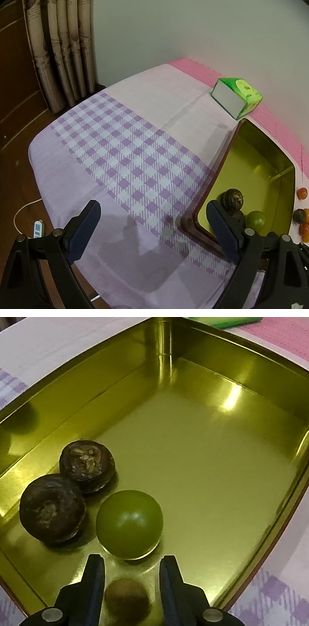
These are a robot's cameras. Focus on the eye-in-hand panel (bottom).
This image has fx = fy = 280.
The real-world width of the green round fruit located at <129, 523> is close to 3.5cm.
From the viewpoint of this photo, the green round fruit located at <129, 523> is 13.4cm away.
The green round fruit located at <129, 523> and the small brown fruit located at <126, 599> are 4.7cm apart.
